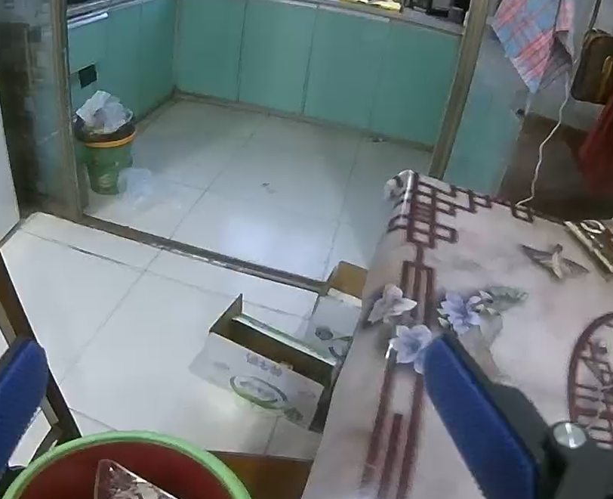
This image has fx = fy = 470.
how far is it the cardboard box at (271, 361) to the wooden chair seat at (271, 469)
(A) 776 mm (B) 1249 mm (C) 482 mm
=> (C)
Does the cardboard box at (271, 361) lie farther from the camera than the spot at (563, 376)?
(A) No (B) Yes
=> (B)
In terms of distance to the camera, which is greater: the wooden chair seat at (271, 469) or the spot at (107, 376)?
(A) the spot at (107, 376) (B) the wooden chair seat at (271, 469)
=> (A)
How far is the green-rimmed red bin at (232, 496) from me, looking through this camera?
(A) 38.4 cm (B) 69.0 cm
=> (A)
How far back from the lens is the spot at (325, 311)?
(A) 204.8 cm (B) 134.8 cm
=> (B)
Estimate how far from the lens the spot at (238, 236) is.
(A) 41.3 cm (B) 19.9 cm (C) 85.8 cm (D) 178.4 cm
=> (D)
